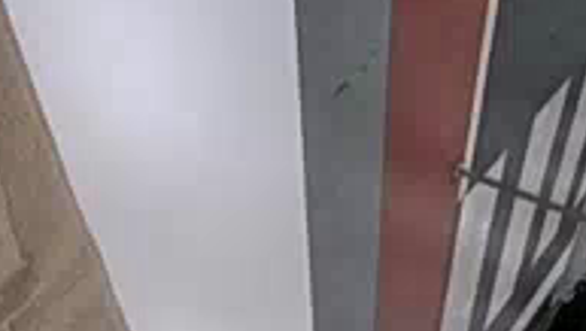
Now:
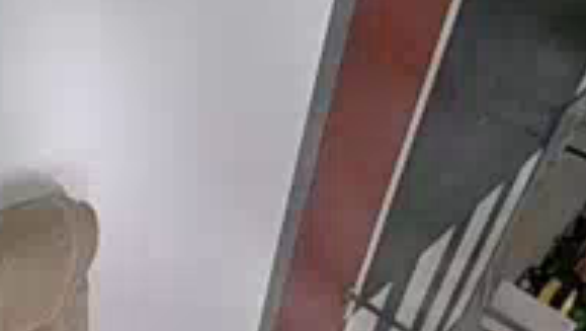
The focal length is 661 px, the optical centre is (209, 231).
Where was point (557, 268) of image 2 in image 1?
out of view
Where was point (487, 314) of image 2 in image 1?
out of view
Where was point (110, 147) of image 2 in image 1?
out of view
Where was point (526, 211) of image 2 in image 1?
out of view
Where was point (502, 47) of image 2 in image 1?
out of view
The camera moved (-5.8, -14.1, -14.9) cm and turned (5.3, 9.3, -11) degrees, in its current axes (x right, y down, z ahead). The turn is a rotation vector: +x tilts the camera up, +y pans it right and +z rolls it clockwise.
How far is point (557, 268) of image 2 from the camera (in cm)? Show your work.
Same point in image 1: out of view, so can't triangulate
Depth by eye ≈ 848.4 cm
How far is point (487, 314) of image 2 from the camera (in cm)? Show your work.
Same point in image 1: out of view, so can't triangulate
Depth by eye ≈ 679.3 cm
